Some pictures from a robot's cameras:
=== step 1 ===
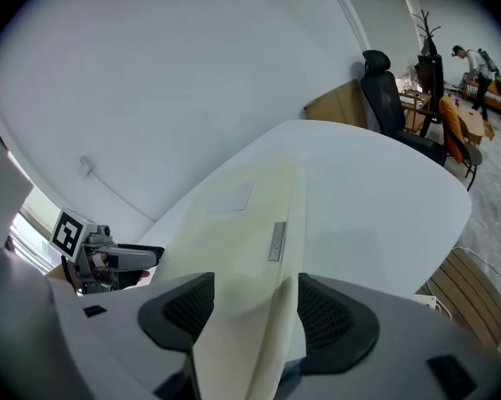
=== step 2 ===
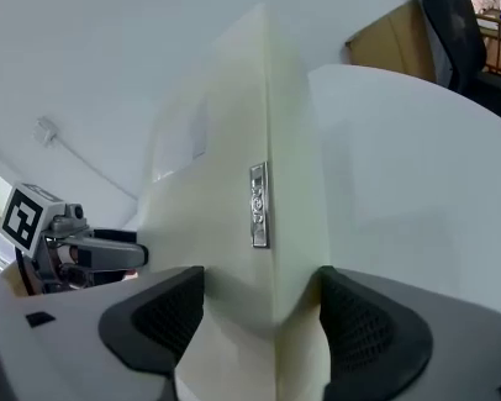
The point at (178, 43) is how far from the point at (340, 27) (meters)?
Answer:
roughly 0.585 metres
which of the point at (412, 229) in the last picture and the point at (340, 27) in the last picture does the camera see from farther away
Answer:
the point at (340, 27) in the last picture
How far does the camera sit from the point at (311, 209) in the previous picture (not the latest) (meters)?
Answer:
roughly 0.186 metres
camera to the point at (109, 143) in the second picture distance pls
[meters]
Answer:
roughly 0.562 metres
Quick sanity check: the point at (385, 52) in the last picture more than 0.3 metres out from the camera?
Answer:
yes
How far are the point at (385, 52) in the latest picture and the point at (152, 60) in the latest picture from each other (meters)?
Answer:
roughly 0.929 metres
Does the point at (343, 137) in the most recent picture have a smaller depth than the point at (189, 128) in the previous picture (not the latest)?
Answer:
yes
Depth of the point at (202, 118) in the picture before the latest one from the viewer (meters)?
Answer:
roughly 0.523 metres
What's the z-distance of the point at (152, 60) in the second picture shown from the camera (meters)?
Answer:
roughly 0.438 metres
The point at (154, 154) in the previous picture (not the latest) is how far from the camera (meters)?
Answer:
roughly 0.522 metres
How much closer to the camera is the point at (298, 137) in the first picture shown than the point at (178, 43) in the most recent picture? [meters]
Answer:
0.079 metres
